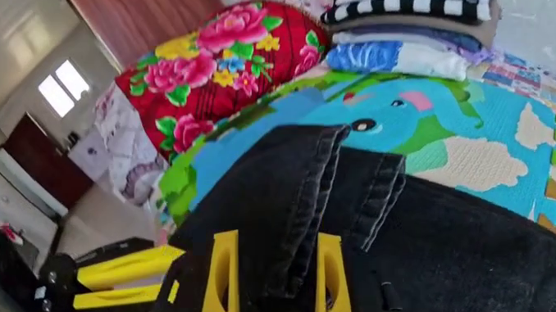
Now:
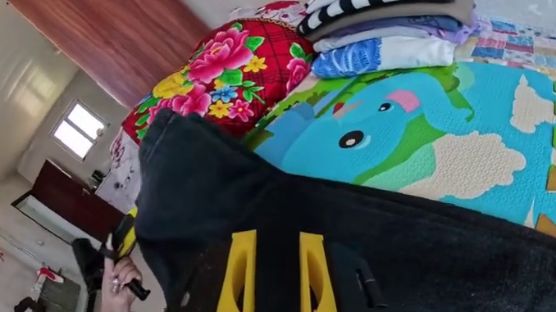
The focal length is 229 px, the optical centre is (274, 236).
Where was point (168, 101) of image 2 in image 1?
[170, 62]
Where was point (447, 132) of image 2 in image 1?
[457, 134]
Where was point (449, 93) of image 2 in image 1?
[460, 103]
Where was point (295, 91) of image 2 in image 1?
[304, 76]
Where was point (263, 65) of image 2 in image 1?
[277, 45]
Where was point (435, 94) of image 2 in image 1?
[447, 101]
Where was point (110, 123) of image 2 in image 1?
[96, 85]
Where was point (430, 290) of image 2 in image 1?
[451, 264]
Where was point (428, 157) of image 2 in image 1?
[440, 151]
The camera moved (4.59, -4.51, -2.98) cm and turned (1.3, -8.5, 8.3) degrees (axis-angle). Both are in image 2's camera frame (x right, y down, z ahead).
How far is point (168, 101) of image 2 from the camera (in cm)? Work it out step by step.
Same point in image 1: (170, 62)
Lens distortion: too large to triangulate
Estimated depth ≈ 73.6 cm
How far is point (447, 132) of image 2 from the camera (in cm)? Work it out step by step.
Same point in image 1: (457, 134)
Lens distortion: too large to triangulate
Estimated depth ≈ 26.6 cm
